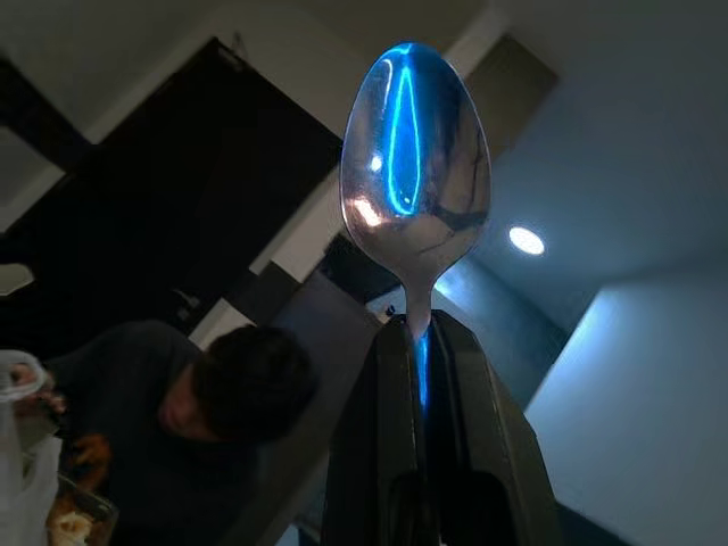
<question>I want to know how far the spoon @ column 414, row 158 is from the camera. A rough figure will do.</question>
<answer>Somewhere near 12 cm.</answer>
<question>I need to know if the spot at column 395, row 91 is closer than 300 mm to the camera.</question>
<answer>yep</answer>
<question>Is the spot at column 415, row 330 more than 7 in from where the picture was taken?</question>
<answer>nope</answer>
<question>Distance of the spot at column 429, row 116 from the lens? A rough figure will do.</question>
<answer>12 cm from the camera.</answer>
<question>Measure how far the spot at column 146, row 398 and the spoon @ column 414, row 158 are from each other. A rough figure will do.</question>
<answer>Just about 92 cm.</answer>
